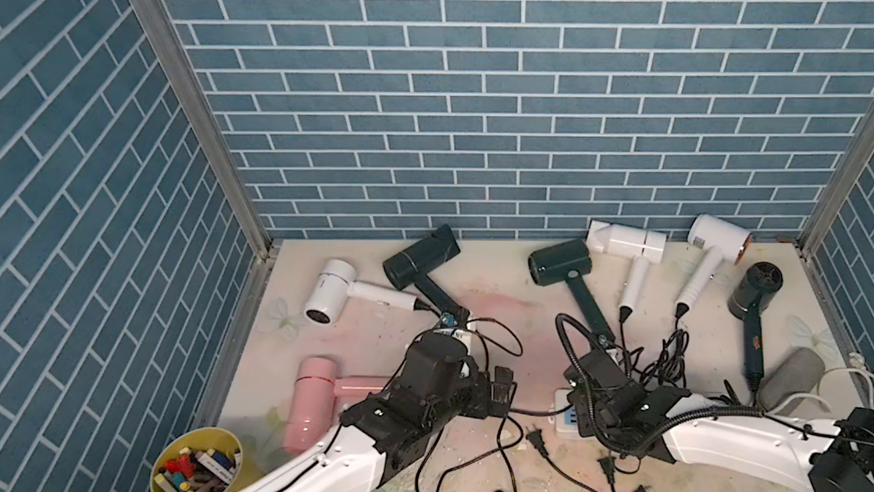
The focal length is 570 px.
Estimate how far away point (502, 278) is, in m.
1.165
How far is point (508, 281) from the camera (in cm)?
116.5
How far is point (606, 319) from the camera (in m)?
1.085
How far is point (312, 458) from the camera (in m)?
0.535
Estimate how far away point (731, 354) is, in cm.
105.6
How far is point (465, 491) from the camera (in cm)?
89.2
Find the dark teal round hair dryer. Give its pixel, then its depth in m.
(760, 280), 1.027 m
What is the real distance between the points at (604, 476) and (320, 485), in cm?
51.1
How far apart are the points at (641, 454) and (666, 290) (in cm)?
55.6
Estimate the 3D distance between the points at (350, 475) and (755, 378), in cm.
74.7
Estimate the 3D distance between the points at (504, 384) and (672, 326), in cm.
45.9
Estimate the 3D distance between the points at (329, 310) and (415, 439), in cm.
52.9
